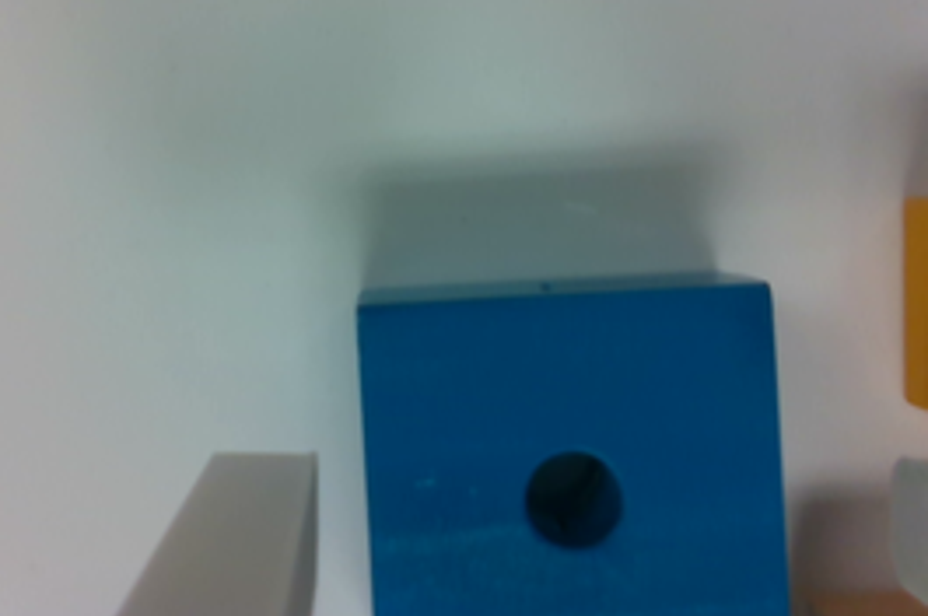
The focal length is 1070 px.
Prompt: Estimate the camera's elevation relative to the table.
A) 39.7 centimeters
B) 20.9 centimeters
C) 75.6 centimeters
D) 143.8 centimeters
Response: B

